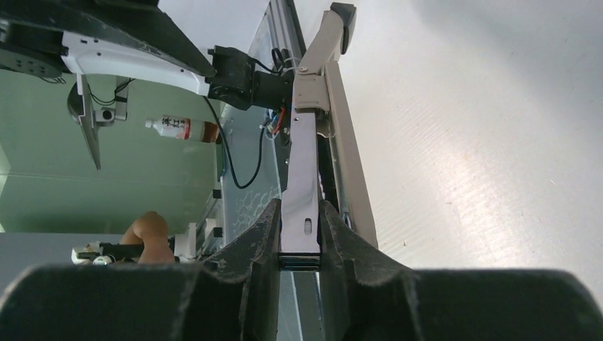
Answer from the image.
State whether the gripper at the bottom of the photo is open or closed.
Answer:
The gripper looks mostly closed, with its fingers close together.
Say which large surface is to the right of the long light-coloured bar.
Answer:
A pale, flat surface.
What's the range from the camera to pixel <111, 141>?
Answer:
151.7 centimetres
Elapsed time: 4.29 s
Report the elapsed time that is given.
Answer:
The elapsed time is 4.29 s.
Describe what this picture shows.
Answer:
A wrist-camera view shows a dark gripper in front of a light-coloured bar, with a pale flat surface on the right and, on the left, a robot arm, cables, a bottle and part of a person's arm against a greenish background.
